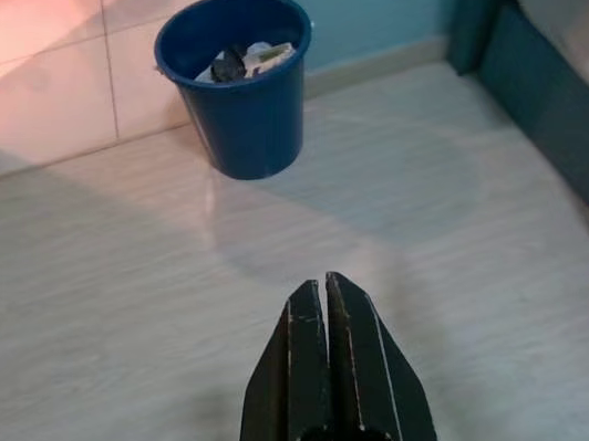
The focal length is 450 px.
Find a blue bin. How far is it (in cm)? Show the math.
Location: (247, 119)
Edge pixels: (177, 85), (302, 85)
Apparent span = 302 − 177 = 125 px
Actual span ≈ 23.1 cm
Depth = focal length × actual span ÷ apparent span = 450 × 23.1 ÷ 125 = 83.2 cm
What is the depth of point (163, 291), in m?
0.856
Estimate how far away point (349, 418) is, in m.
0.068
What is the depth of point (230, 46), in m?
0.947
